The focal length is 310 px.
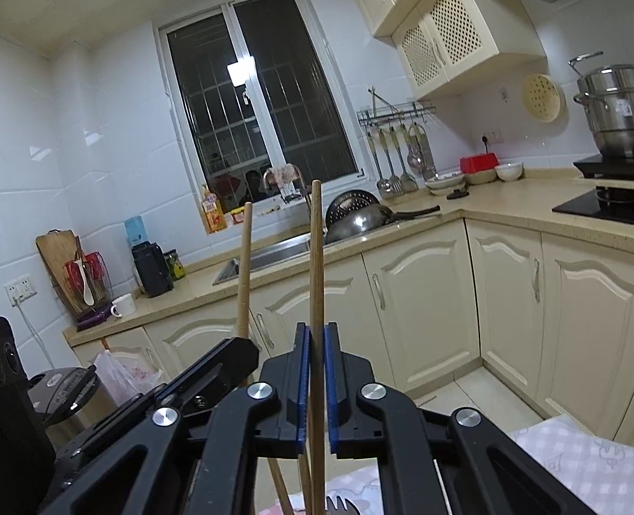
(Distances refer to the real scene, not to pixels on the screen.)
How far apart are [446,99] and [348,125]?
625 millimetres

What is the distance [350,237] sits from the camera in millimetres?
1146

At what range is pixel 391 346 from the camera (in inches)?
45.42

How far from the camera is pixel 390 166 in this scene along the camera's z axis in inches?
62.37

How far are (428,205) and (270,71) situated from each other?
1136mm

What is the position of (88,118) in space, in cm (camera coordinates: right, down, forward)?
(-124.6, -75.1, 118.8)

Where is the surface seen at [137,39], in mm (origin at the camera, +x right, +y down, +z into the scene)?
(-1068, -1292, 1233)

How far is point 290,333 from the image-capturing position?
1079mm

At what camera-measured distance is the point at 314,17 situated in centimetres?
138.4

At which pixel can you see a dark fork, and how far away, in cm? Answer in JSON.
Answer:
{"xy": [340, 510], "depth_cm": 14.5}

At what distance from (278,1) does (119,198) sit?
150.8 centimetres

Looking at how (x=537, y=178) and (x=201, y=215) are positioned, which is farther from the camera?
(x=201, y=215)

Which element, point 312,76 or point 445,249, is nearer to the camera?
point 445,249

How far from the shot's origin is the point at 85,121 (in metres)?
1.168

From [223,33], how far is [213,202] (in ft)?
3.438

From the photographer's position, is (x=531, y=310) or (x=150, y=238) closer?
(x=531, y=310)

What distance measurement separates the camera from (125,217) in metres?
1.409

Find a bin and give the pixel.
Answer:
(63, 396)

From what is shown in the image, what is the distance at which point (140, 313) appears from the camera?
1.033 meters
